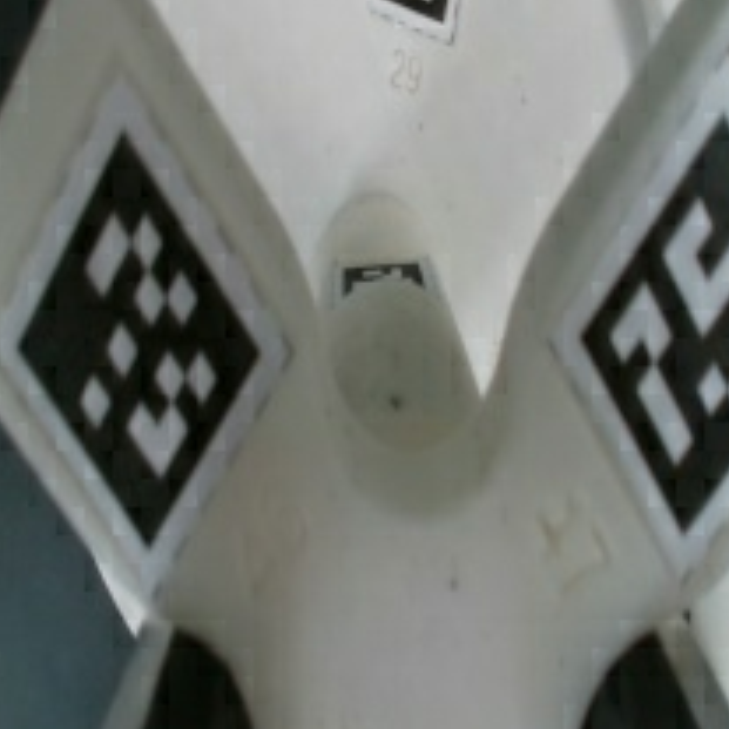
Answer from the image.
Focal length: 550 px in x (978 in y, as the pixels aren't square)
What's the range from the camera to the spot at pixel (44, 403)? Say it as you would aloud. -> Six centimetres.
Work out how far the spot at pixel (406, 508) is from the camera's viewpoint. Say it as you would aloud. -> Seven centimetres.
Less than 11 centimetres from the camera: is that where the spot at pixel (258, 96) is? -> No.
